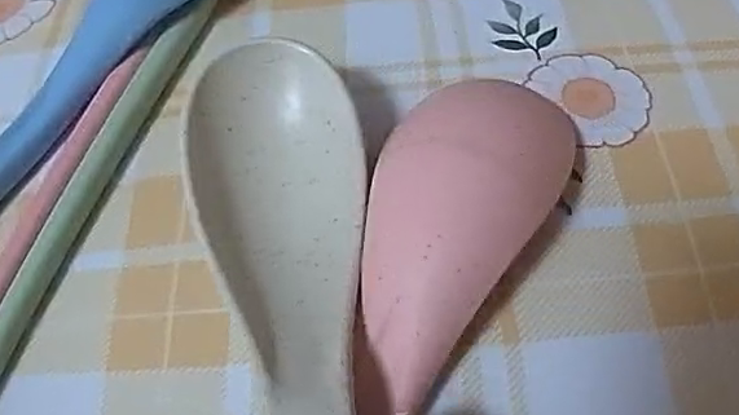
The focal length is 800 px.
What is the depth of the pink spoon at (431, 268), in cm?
14.7
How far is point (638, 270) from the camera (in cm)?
14.7
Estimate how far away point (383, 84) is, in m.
0.186
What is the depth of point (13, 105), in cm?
20.4
